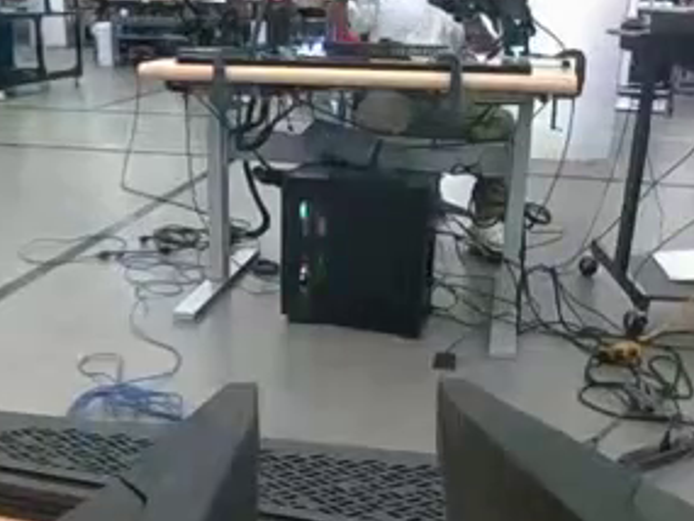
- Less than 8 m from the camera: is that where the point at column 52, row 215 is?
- Yep
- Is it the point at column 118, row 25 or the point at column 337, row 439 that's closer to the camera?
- The point at column 337, row 439
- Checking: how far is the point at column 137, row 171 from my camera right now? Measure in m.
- Around 4.55 m
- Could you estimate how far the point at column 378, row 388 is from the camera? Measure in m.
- Around 2.32 m
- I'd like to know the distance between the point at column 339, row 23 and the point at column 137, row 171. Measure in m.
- Around 2.24 m
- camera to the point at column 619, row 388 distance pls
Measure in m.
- Around 2.36 m
